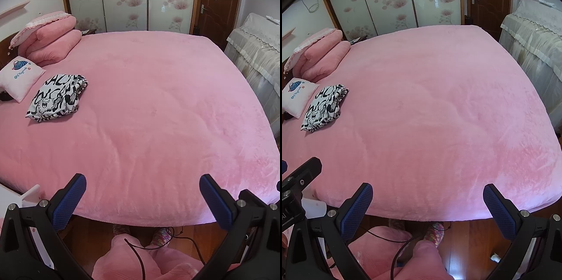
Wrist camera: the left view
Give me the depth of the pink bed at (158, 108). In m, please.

The depth is 0.625 meters.

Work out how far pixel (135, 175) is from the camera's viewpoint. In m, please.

It's about 0.475 meters away.

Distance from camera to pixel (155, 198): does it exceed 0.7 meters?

No.

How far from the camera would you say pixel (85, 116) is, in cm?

Looks like 61.9 centimeters.

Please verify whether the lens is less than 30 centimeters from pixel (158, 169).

No.

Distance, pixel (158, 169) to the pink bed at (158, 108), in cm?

I get 29.8 centimeters.

